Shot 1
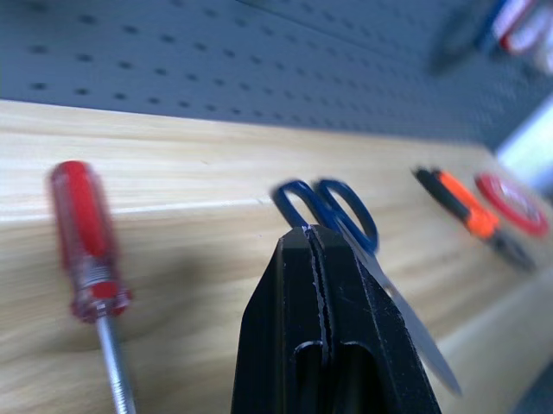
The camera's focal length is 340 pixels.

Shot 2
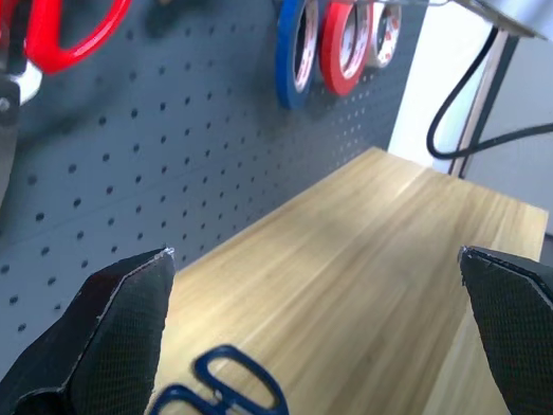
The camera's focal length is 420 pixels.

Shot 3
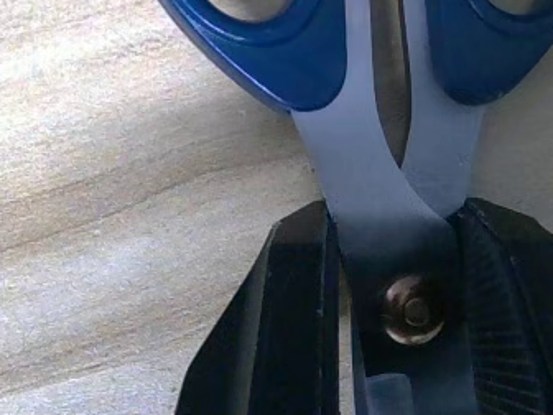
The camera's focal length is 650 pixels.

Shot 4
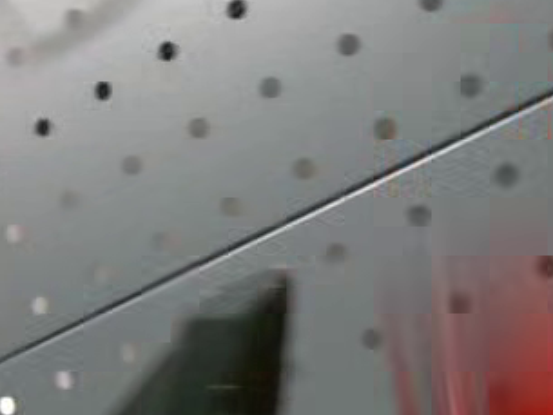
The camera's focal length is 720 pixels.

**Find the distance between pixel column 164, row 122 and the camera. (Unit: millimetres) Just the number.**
257

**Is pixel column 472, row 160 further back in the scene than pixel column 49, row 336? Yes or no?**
no

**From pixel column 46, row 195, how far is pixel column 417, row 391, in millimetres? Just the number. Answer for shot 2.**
297

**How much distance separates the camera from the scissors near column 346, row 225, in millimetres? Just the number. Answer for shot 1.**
297

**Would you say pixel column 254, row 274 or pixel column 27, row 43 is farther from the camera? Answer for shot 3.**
pixel column 27, row 43

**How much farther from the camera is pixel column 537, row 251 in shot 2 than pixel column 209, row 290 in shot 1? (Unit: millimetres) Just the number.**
313

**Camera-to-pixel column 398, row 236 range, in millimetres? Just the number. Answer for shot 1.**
342

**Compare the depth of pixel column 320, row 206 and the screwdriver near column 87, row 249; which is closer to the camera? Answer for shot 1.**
screwdriver near column 87, row 249

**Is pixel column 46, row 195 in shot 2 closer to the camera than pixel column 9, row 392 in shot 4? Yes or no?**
yes

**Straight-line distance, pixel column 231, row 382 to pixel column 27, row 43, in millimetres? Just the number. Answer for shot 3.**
68

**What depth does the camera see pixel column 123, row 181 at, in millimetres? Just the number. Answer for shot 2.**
289

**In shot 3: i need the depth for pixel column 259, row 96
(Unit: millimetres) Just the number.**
88

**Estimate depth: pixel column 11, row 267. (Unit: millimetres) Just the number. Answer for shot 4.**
286

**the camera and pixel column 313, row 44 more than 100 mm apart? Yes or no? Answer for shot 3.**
no

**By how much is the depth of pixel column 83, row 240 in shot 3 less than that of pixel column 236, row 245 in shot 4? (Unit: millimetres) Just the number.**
138

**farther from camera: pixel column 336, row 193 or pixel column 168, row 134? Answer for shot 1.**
pixel column 336, row 193

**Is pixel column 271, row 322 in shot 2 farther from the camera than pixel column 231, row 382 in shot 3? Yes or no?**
yes

